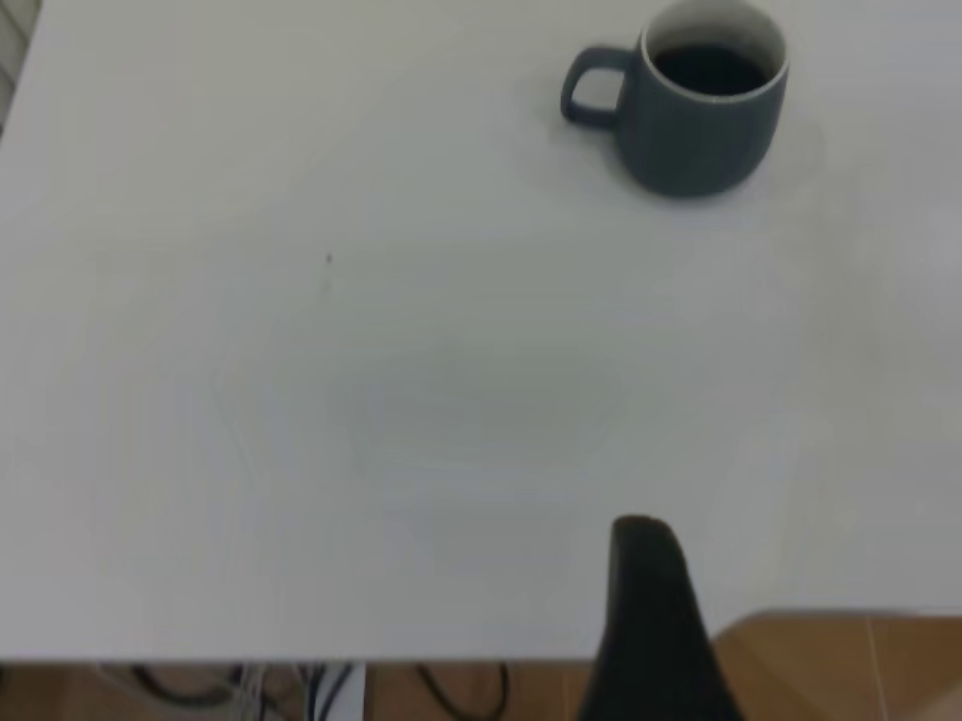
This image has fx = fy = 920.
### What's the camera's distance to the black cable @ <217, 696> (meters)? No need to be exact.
about 1.23 m

